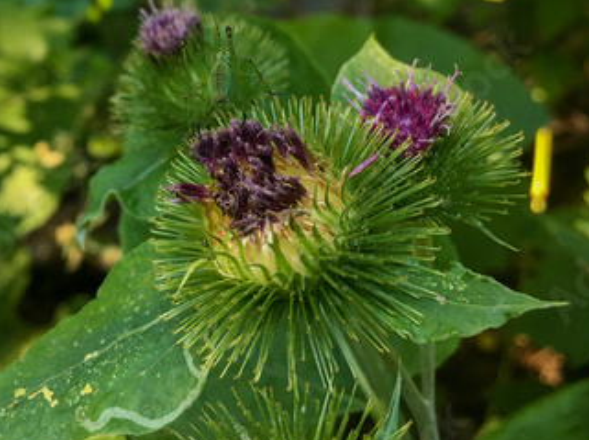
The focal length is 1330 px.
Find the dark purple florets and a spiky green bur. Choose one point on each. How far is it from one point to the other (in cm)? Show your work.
Dark purple florets: pixel (248, 173), depth: about 16.6 cm
Spiky green bur: pixel (292, 235), depth: about 16.9 cm
Gap across the image: about 1.0 cm
Depth gap = 16.9 - 16.6 = 0.3 cm
Distance = sqrt(gap across the image^2 + depth gap^2) = sqrt(1.0^2 + 0.3^2) = 1.0 cm
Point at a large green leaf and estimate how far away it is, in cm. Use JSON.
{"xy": [94, 371], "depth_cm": 17.4}
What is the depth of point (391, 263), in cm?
17.1
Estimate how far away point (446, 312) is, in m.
0.166
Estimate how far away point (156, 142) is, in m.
0.205
